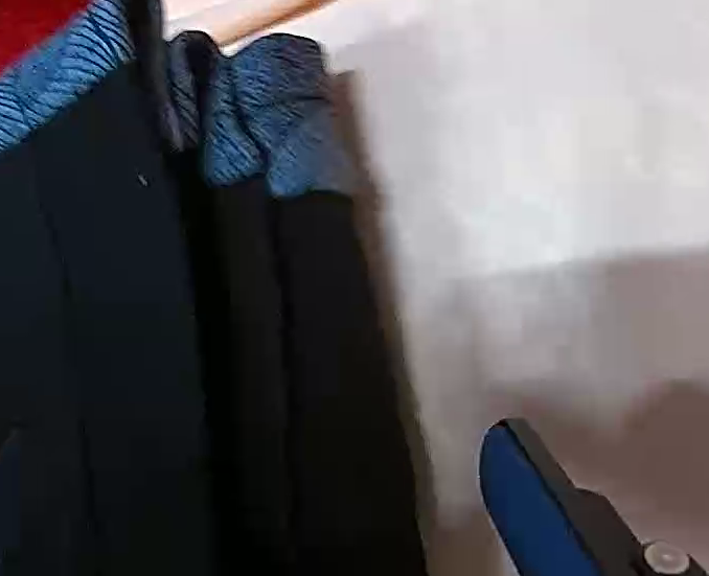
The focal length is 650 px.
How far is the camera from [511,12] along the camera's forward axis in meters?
0.177

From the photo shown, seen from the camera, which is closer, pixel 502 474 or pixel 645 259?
pixel 502 474

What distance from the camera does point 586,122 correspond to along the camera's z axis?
0.542 feet

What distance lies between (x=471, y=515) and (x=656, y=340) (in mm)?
66

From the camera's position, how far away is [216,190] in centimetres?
15.2

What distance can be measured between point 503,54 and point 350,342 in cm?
9.6

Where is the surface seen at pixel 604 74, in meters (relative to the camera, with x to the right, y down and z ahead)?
(0.072, -0.058, 0.164)

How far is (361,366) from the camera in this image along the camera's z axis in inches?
5.84

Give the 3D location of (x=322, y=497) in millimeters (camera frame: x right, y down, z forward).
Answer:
(-6, 47, 139)

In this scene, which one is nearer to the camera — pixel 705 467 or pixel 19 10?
pixel 705 467

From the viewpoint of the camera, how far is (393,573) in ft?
0.462

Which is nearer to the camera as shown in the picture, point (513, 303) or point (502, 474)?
point (502, 474)

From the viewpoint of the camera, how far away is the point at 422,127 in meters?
0.185

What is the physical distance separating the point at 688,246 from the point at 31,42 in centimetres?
27.2

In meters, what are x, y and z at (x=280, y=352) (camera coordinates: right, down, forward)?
(-0.016, 0.015, 0.143)

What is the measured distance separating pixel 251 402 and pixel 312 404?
1.4 cm

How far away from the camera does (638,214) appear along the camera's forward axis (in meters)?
0.157

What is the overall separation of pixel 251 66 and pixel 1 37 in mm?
163

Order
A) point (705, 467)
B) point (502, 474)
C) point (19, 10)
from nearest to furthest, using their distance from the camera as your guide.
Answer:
point (502, 474), point (705, 467), point (19, 10)

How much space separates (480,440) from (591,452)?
3.0 centimetres

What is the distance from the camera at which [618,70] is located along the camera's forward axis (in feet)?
0.534

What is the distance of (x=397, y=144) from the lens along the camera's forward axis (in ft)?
0.617

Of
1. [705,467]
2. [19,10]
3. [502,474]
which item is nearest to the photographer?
[502,474]
